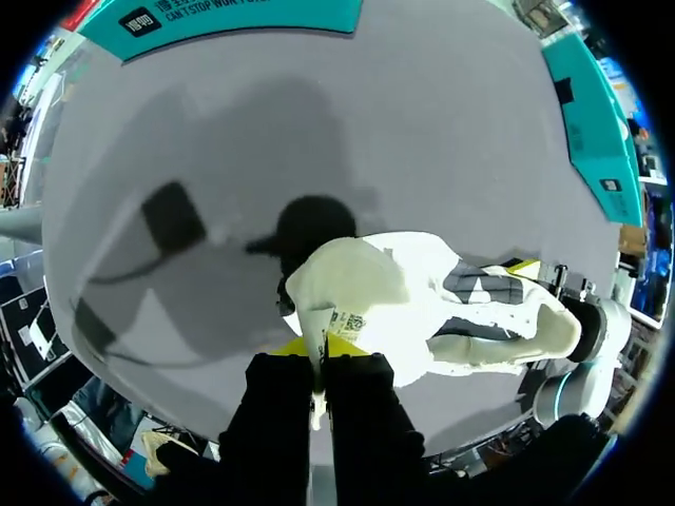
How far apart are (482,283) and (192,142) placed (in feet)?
1.058

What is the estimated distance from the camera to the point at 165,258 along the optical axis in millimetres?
189

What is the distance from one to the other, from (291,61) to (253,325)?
0.270m

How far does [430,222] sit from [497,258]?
0.104 metres

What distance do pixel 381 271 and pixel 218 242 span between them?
0.480ft

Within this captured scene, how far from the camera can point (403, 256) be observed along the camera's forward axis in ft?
0.624

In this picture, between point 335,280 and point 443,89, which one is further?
point 443,89

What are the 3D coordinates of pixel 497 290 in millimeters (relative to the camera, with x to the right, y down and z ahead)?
(175, 40, 183)

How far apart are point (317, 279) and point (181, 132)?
20.5cm

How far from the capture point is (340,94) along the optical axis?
0.170 metres

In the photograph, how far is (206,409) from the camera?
0.226 metres

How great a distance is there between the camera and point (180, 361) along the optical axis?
0.689 feet

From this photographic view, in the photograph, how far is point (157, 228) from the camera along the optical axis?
0.184 meters

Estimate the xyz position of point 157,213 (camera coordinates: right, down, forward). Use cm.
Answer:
(-18.0, -4.1, 18.1)

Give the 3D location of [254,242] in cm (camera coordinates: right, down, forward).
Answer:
(-6.6, -0.8, 19.1)

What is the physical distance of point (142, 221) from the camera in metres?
0.181

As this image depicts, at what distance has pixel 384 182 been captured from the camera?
0.612ft

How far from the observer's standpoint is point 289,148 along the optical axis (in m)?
0.178

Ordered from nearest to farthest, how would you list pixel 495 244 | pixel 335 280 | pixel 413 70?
1. pixel 335 280
2. pixel 413 70
3. pixel 495 244

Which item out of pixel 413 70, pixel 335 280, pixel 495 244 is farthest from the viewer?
pixel 495 244

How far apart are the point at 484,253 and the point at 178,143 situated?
13.56 inches

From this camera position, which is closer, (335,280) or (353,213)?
(335,280)

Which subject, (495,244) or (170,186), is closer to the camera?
(170,186)
